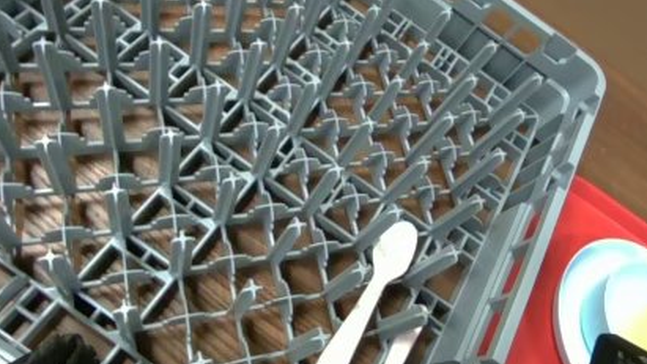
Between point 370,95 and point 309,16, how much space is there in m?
0.096

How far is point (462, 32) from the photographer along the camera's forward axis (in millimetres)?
534

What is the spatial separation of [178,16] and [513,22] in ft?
1.099

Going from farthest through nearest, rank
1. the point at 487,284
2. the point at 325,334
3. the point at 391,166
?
the point at 391,166 > the point at 487,284 > the point at 325,334

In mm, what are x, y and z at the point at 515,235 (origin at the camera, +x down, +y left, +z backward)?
(45, -161, -422)

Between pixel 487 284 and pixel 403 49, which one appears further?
pixel 403 49

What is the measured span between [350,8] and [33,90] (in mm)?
312

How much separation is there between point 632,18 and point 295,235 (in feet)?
1.658

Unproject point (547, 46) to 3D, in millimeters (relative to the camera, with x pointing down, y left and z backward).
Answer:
(-135, -222, -497)

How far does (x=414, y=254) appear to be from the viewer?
1.471 feet

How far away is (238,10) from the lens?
1.502 ft

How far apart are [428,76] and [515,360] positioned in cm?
28.1

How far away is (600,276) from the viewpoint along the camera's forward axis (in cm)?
48.3

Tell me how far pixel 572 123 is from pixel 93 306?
1.412ft

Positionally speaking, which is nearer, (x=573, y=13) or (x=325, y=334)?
(x=325, y=334)

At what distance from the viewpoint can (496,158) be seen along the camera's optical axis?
1.430ft

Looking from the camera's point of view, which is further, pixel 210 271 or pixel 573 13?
pixel 573 13

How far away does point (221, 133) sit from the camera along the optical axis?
43.9cm

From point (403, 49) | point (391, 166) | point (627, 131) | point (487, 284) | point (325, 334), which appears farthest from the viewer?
point (627, 131)

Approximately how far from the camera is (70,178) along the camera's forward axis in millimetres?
380

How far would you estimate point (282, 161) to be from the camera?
0.443 m

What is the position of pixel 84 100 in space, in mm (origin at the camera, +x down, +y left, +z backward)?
(-68, 197, -428)

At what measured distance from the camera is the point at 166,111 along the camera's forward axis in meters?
0.433
